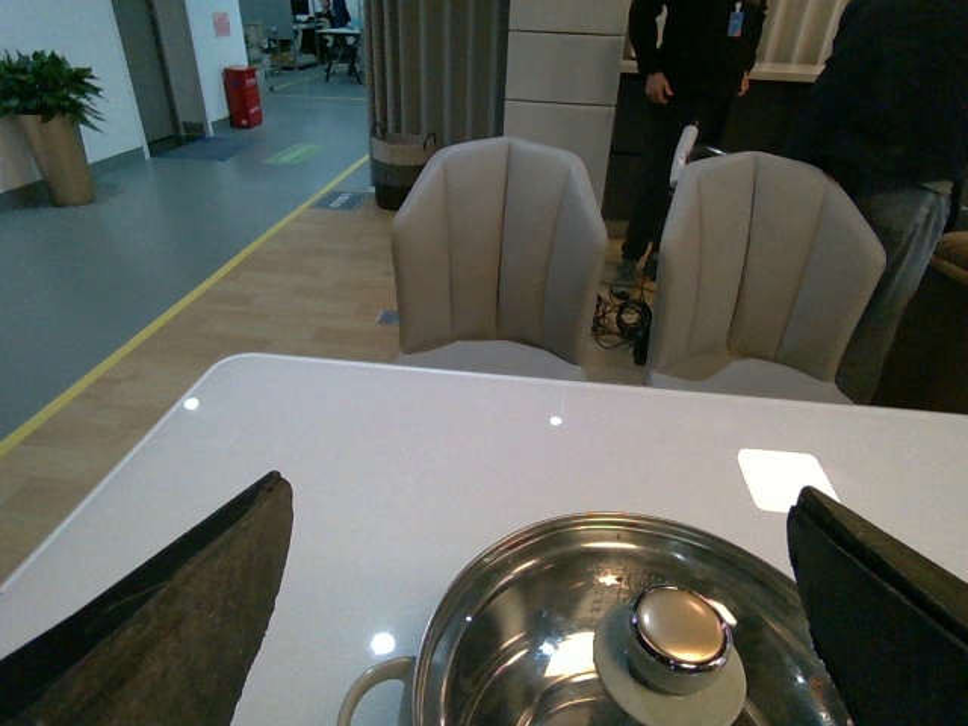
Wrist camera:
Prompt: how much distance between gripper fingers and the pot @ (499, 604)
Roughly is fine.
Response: 28 cm

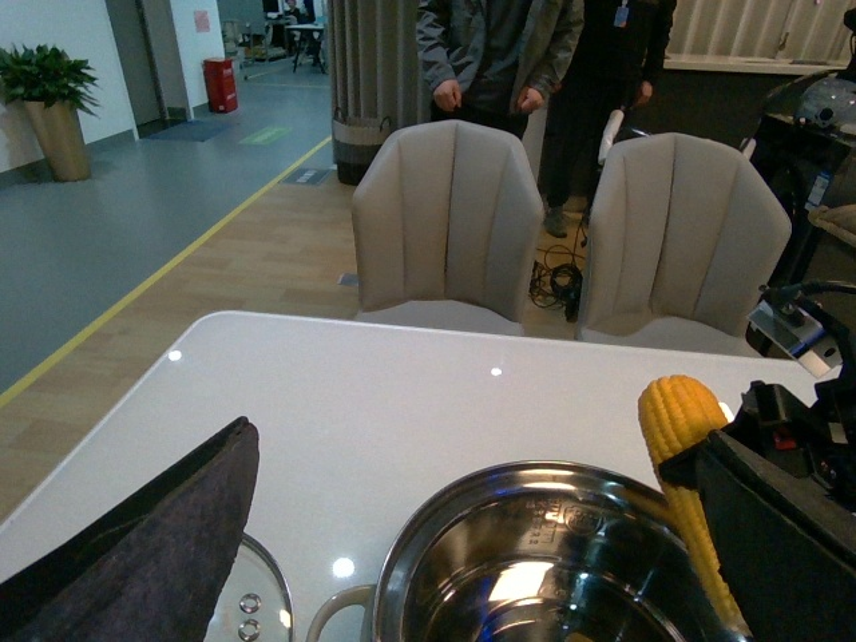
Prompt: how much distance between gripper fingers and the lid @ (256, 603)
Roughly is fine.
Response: 42 cm

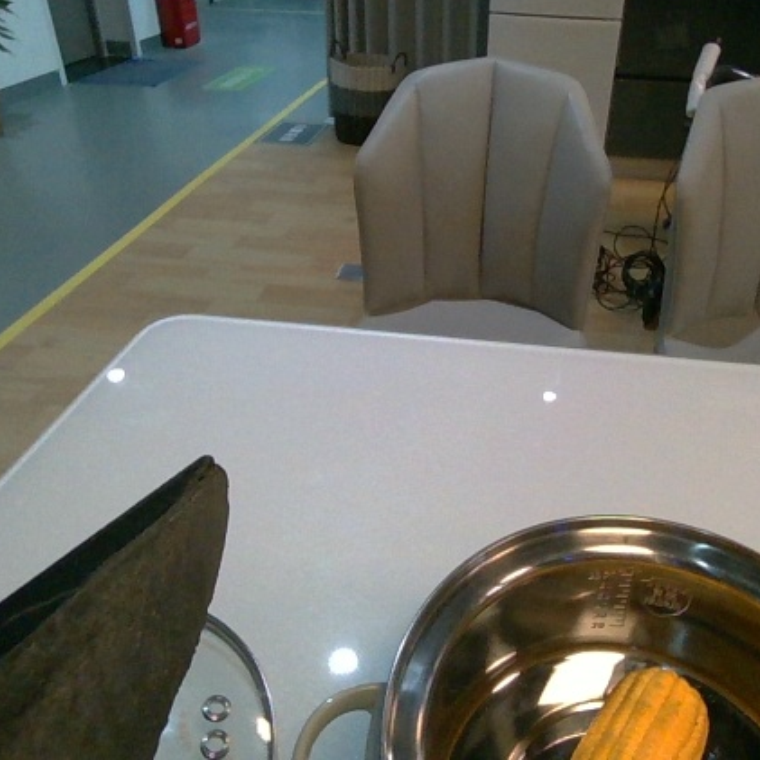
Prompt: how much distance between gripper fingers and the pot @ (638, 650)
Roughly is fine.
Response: 36 cm

